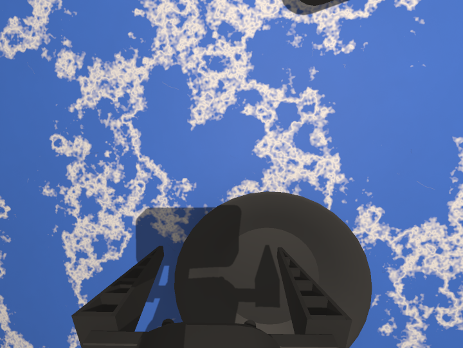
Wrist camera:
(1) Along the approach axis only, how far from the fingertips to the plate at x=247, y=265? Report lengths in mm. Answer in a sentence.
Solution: The gripper's remaining advance to be level with the plate at x=247, y=265 is 24 mm.
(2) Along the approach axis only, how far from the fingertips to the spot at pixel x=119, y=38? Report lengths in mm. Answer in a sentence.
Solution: The remaining forward travel before the fingers are even with the spot at pixel x=119, y=38 is 82 mm.
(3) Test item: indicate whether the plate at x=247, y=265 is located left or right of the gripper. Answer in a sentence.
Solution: For alignment with the plate at x=247, y=265, the direction of travel is right.
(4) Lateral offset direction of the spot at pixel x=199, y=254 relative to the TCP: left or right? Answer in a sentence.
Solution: To line up with the spot at pixel x=199, y=254, the gripper must shift left.
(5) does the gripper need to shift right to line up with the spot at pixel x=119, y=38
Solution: no
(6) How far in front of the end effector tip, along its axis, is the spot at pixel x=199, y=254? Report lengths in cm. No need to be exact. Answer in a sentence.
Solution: Along where the gripper points, the separation between its tips and the spot at pixel x=199, y=254 is 2 cm.
